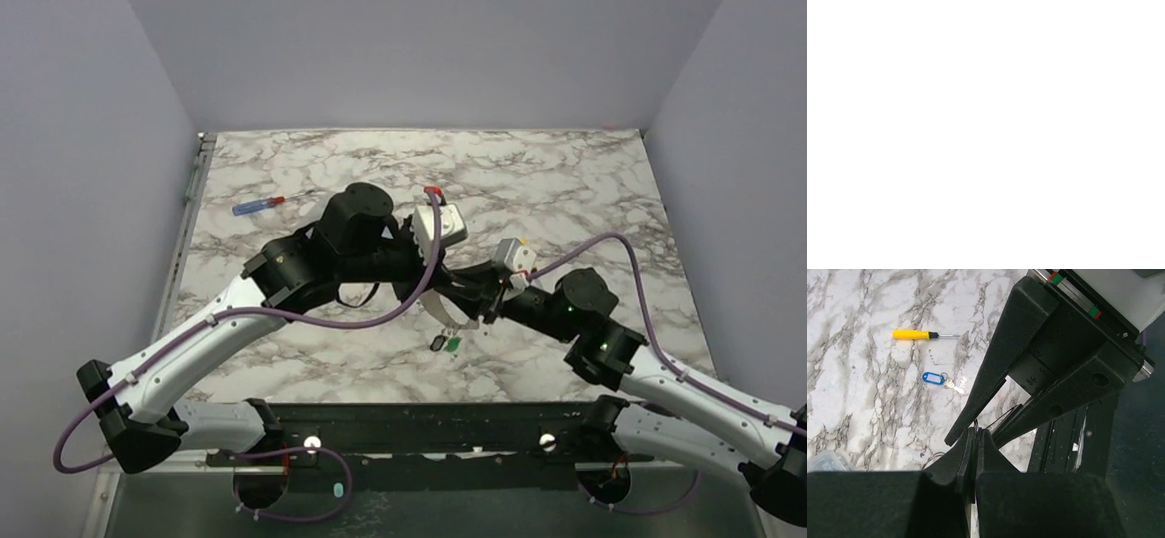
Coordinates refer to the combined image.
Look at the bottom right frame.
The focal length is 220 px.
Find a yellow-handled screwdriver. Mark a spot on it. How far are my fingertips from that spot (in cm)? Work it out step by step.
Where the fingertips would meet: pixel (977, 434), depth ~ 14.9 cm
Yellow-handled screwdriver: pixel (916, 334), depth ~ 48.0 cm
Ahead = object depth - fingertip depth = 48.0 - 14.9 = 33.1 cm
Right of the fingertips ~ -15.1 cm
Down from the fingertips ~ -17.5 cm
Straight-line distance = sqrt(ahead**2 + right**2 + down**2) = sqrt(33.1**2 + (-15.1)**2 + (-17.5)**2) = 40.4 cm
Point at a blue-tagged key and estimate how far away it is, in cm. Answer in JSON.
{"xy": [934, 379], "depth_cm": 47.0}
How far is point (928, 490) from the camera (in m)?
0.041
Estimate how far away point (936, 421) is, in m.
0.451
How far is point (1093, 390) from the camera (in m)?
0.109
